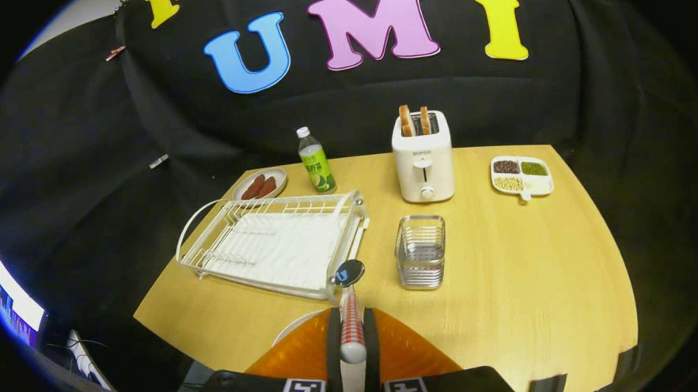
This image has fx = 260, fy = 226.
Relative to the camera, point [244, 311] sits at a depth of 44.5 cm.
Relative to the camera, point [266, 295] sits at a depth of 47.1 cm.
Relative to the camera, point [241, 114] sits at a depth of 88.4 cm.
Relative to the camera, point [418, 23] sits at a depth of 57.7 cm.
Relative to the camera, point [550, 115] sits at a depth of 68.4 cm.
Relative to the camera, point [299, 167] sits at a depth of 90.4 cm.
